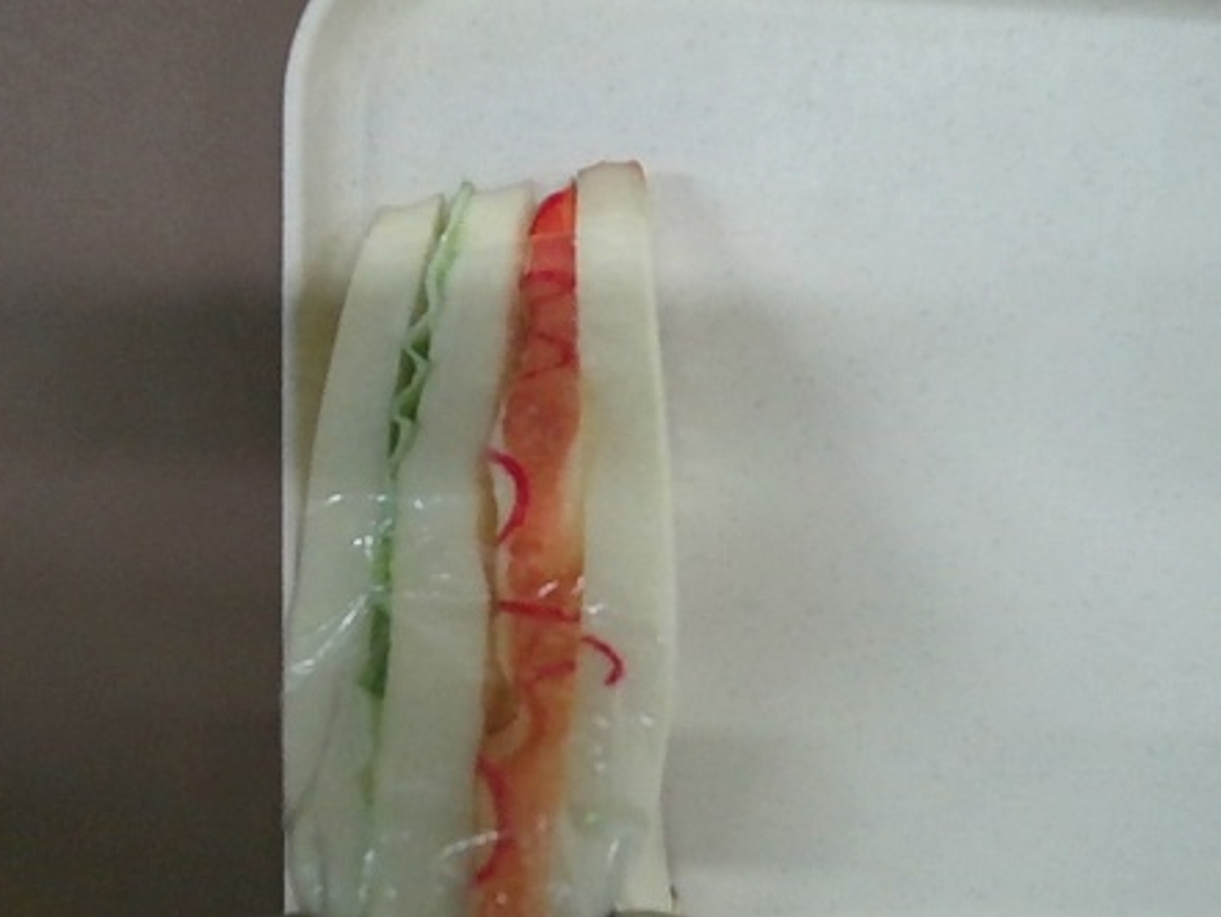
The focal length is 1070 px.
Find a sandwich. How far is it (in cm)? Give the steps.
Location: (482, 603)
Edge pixels: (285, 631), (672, 631)
Size in pixels = 672 − 285 = 387 px
Actual size ≈ 4.8 cm
Depth = focal length × actual size / size in pixels = 1070 × 4.8 / 387 = 13.3 cm
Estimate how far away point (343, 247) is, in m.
0.19
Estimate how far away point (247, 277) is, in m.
0.20
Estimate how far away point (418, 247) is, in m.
0.16
